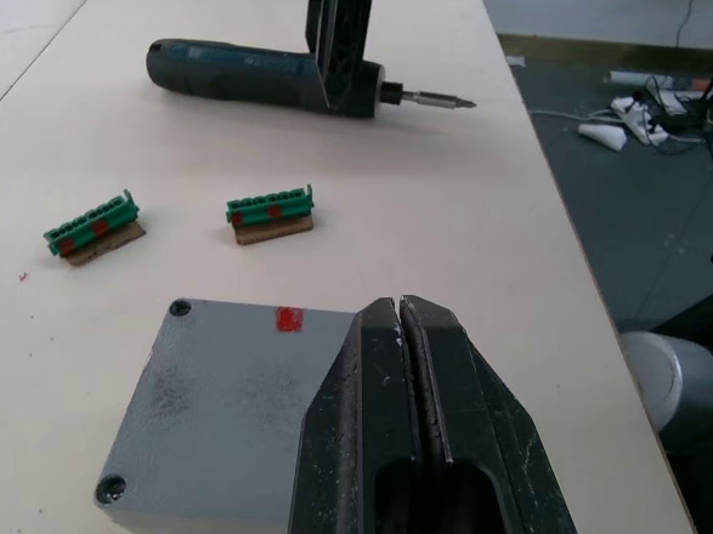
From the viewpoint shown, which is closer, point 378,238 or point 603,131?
point 378,238

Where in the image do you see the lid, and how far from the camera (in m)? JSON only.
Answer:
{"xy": [224, 404], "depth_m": 0.136}

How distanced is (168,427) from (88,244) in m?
0.143

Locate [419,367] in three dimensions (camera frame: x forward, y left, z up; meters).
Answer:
(0.070, -0.009, -0.015)

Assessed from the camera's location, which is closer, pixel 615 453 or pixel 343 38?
pixel 615 453

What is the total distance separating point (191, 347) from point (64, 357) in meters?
0.087

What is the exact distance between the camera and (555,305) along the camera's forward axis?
22.7 cm

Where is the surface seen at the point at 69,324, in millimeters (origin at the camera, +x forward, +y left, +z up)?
(208, 127, -26)

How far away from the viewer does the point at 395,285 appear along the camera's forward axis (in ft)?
0.755

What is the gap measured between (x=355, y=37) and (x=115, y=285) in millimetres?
170

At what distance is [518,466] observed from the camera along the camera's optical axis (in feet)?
0.190

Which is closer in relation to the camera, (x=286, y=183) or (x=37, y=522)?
(x=37, y=522)

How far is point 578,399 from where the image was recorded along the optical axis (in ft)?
0.644

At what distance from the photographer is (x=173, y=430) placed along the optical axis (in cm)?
13.0

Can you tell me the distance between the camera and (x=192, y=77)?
11.83 inches

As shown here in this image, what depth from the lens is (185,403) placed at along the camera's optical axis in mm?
136

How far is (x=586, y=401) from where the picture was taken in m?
0.196

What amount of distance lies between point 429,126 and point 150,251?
0.188 meters
